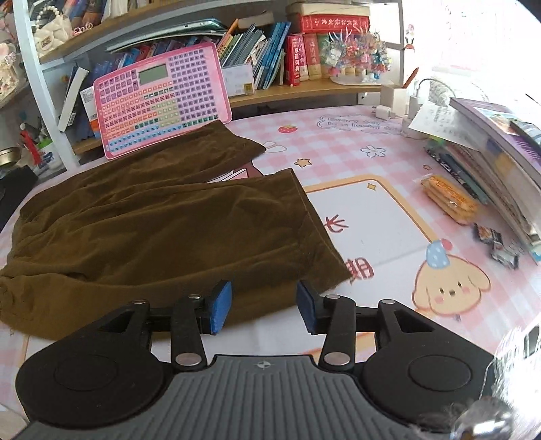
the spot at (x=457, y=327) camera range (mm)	158
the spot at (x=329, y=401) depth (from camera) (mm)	42
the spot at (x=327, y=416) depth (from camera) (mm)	38
